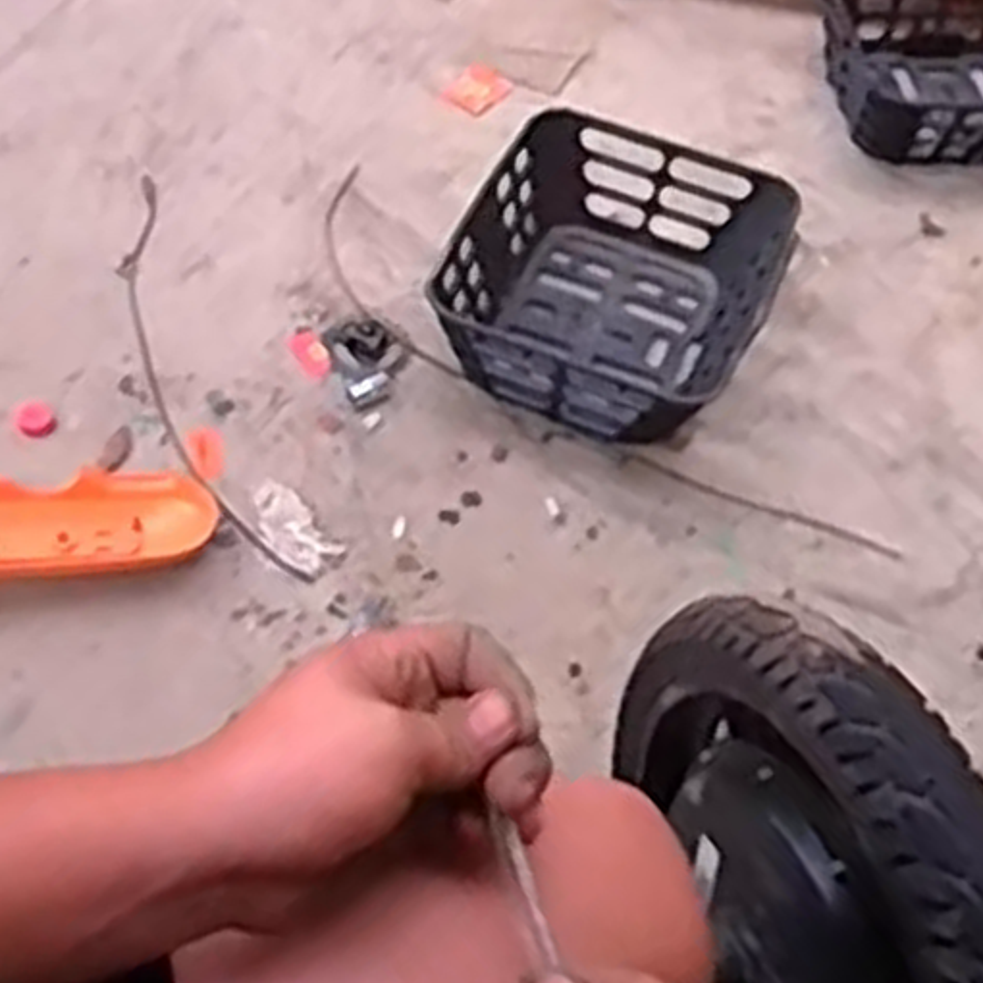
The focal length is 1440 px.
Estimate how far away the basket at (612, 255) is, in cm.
139.9
